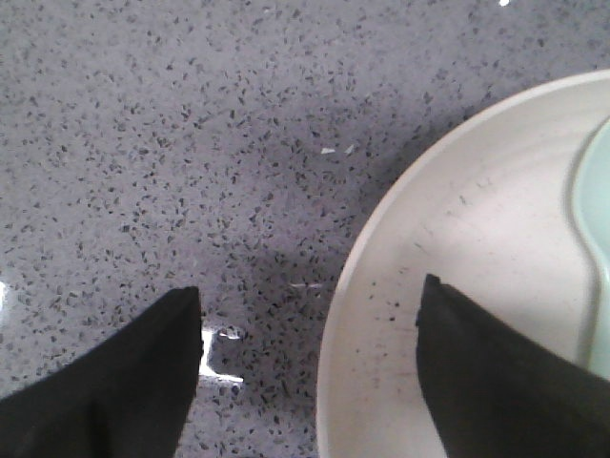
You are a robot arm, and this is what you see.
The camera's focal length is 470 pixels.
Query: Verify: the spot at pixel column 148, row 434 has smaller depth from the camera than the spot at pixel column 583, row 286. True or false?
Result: True
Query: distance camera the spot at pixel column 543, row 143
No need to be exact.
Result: Approx. 6 in
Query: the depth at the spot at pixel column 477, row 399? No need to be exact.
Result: Approx. 3 in
